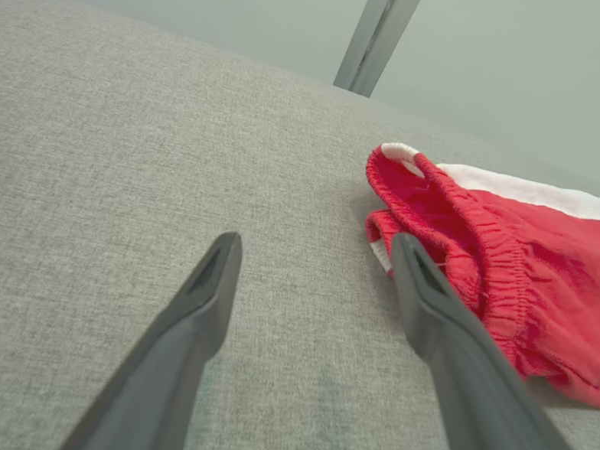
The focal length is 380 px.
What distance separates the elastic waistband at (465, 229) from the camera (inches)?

6.9in

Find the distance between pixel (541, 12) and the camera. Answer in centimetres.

59.7cm

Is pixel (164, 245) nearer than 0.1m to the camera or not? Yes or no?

No

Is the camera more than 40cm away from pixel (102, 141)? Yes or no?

No

